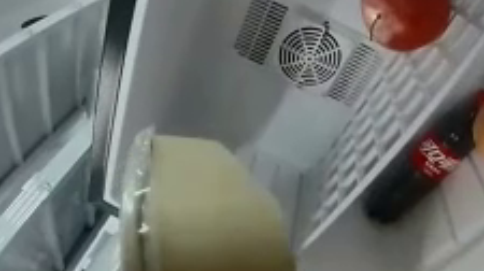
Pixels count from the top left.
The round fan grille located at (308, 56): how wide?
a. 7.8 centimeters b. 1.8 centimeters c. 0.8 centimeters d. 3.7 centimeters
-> a.
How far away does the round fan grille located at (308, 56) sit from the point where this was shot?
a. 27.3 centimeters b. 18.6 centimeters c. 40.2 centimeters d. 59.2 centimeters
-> c.
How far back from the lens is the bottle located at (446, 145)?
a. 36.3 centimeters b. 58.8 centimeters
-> a.
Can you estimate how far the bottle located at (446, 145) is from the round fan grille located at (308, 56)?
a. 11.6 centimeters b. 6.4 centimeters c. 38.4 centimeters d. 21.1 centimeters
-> d.
